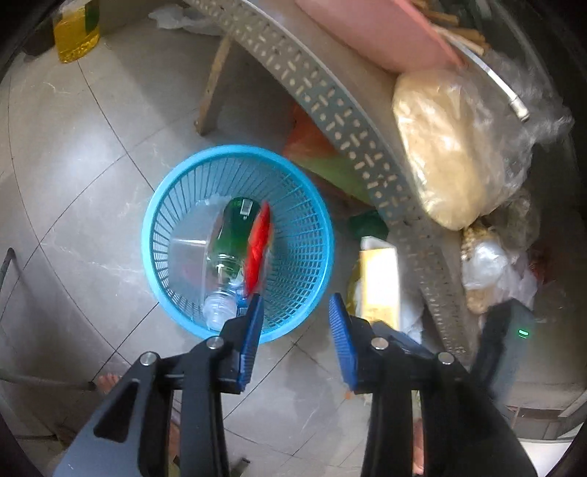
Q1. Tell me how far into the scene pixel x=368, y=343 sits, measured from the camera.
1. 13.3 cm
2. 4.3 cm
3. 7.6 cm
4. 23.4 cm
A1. 3

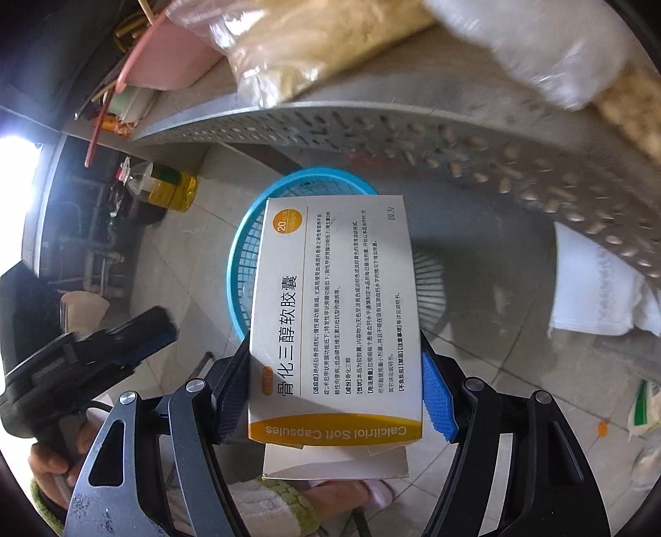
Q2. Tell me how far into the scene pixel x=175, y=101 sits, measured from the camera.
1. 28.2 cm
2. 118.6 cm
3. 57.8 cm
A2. 1

